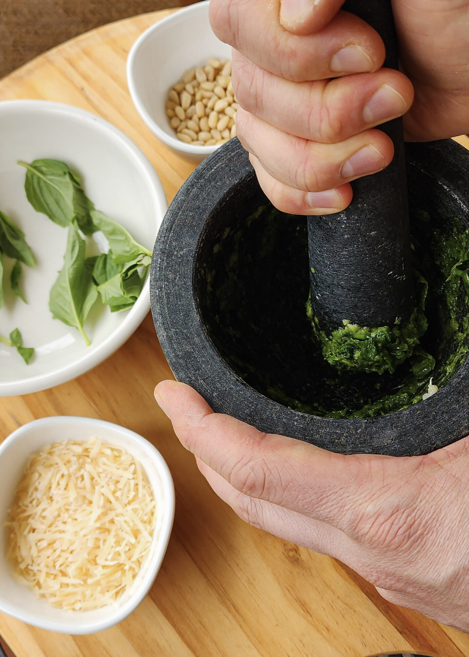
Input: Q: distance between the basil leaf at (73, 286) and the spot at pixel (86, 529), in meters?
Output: 0.104m
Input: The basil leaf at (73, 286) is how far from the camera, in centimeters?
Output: 38.8cm
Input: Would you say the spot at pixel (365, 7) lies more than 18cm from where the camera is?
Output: Yes
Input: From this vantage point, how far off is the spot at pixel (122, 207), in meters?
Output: 0.407m
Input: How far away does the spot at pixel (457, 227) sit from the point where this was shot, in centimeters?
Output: 31.6cm
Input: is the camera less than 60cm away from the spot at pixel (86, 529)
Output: Yes
